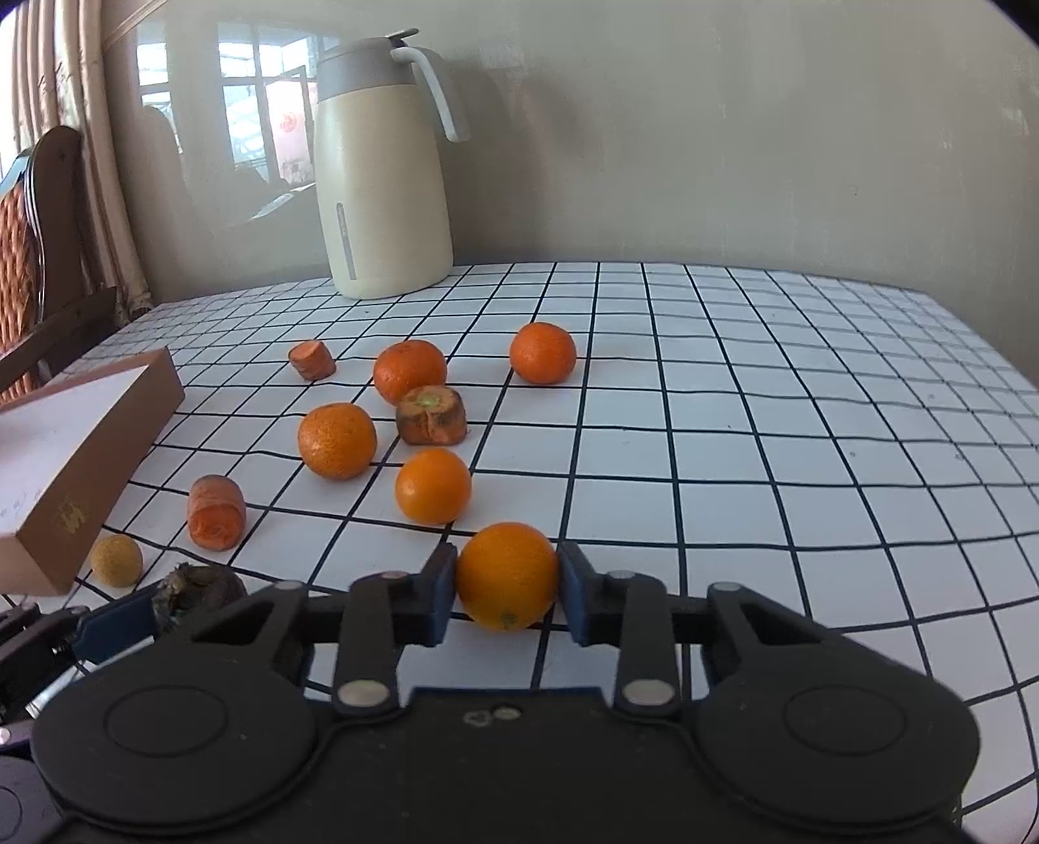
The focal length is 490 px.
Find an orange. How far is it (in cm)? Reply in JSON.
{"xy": [506, 572], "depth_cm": 12.2}
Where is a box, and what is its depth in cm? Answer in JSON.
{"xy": [95, 452], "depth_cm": 21.1}
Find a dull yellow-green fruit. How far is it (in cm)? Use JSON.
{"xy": [117, 561], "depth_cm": 16.4}
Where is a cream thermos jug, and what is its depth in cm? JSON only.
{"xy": [376, 162], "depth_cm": 38.5}
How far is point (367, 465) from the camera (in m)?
0.229
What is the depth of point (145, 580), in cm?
17.6
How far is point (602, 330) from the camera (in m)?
0.347
